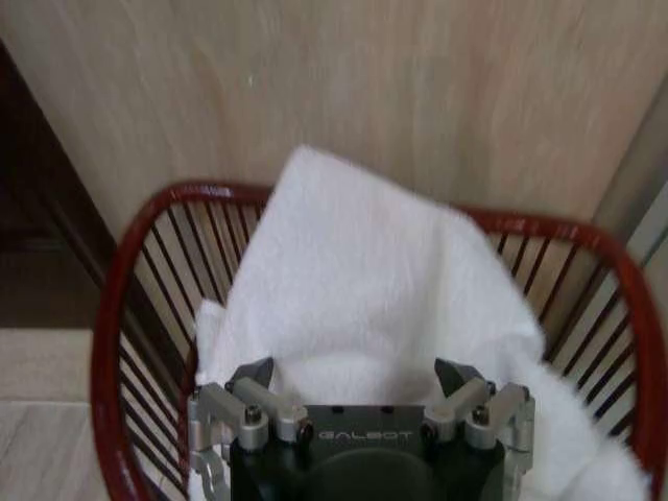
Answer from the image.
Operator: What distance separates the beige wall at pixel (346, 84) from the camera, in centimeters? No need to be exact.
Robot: That's 27 cm.
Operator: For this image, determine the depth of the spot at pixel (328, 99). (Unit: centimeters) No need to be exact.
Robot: It's roughly 28 cm from the lens.
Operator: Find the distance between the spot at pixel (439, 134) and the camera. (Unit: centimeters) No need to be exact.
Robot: Close to 30 cm.
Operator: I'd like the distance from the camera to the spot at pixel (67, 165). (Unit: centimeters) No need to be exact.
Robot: I'd estimate 32 cm.
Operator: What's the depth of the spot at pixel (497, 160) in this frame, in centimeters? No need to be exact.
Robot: Approximately 31 cm.
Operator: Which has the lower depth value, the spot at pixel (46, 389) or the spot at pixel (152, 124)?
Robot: The spot at pixel (152, 124).
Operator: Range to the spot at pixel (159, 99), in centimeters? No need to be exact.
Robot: Looks like 28 cm.
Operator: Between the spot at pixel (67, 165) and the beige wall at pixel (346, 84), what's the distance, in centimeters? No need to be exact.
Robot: ~27 cm
